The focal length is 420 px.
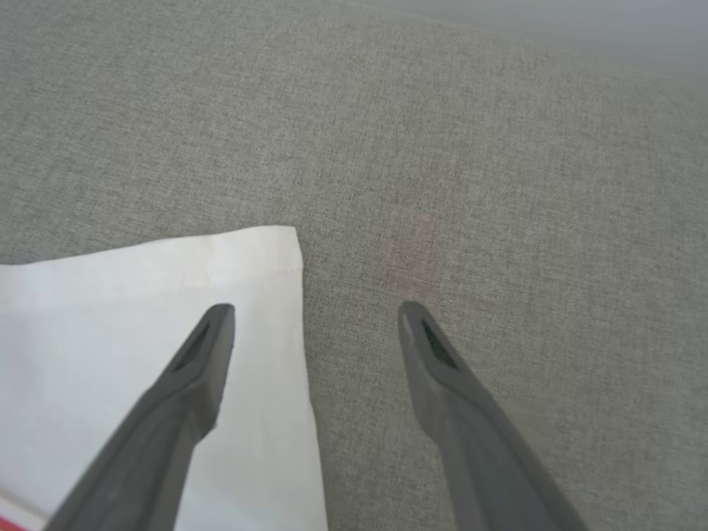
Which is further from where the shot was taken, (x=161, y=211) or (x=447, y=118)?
(x=447, y=118)

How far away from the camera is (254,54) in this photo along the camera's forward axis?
18.0 cm

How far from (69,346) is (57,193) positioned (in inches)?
2.39

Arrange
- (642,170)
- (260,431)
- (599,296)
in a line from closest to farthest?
(260,431)
(599,296)
(642,170)

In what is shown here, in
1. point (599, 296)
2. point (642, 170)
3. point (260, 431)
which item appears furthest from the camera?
point (642, 170)

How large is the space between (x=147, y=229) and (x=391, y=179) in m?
0.094

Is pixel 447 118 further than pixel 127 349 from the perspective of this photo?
Yes

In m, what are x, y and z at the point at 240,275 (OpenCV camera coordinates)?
(-0.040, 0.003, 0.143)

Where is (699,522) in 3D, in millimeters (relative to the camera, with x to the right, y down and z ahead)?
(110, 82, 132)

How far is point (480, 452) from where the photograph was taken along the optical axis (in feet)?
0.225

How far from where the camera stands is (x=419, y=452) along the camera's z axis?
13.2 centimetres

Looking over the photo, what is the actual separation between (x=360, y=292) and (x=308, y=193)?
0.043 m

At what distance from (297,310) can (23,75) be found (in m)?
0.161

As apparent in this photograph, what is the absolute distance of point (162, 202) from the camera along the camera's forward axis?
0.152 m

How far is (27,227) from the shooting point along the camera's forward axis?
14.7 centimetres

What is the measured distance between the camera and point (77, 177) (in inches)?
6.04

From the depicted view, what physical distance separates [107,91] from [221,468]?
0.156m

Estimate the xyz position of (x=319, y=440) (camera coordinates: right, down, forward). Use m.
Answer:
(-0.011, 0.056, 0.132)

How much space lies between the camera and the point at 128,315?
137 millimetres

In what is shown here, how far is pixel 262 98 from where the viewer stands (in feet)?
0.562

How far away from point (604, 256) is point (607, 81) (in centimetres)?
8.6

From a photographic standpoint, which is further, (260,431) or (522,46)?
(522,46)

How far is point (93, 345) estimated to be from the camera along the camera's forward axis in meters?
0.133
